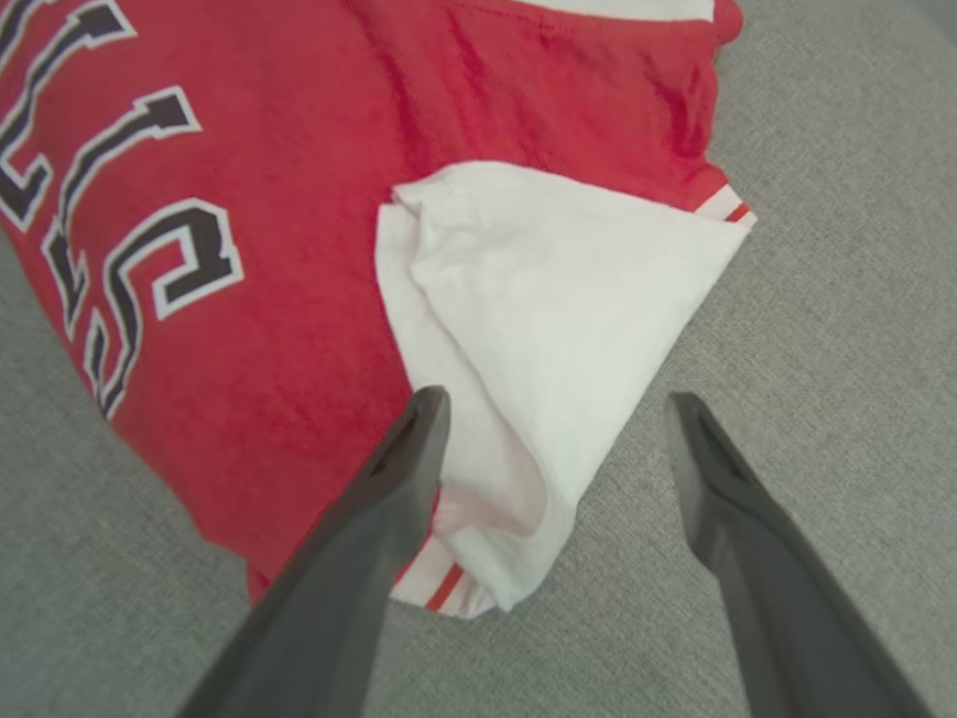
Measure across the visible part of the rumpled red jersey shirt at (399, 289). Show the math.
Real size ≈ 18.1 cm
Endpoints: (34, 289), (710, 289)
Size in pixels = 710 − 34 = 676 px
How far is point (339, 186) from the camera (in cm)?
12.8
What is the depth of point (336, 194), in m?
0.128
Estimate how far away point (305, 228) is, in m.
0.124
